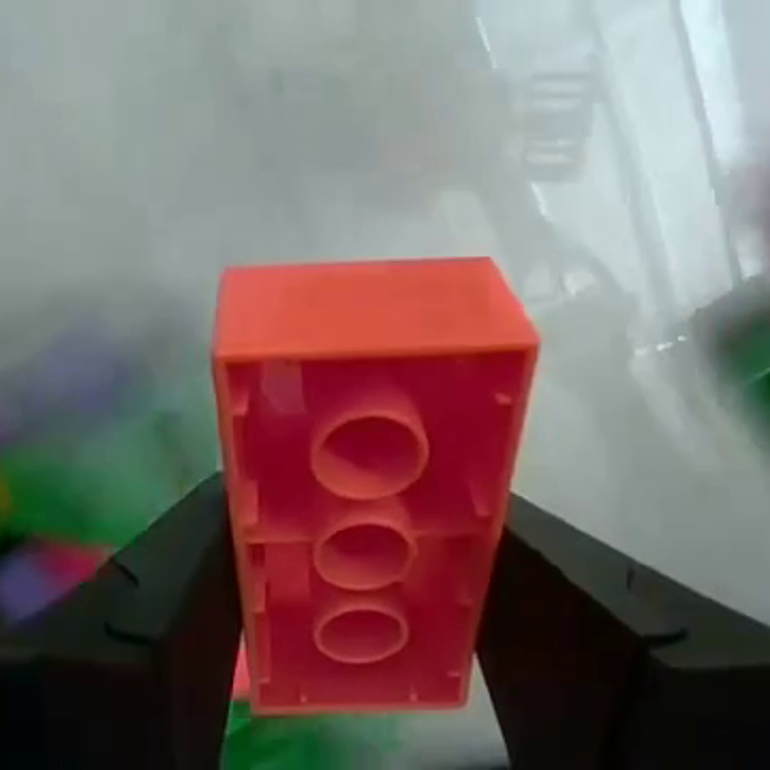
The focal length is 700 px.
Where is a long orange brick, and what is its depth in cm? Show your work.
Location: (371, 458)
Opposite edges: (230, 491), (510, 483)
Size in the image = sqrt((510 - 230)^2 + (491 - 483)^2) = 280 px
Actual size ≈ 3.1 cm
Distance from the camera = focal length * actual size / size in the image = 700 * 3.1 / 280 = 7.8 cm
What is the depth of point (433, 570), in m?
0.086
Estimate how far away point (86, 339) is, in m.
0.252
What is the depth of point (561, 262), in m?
0.211
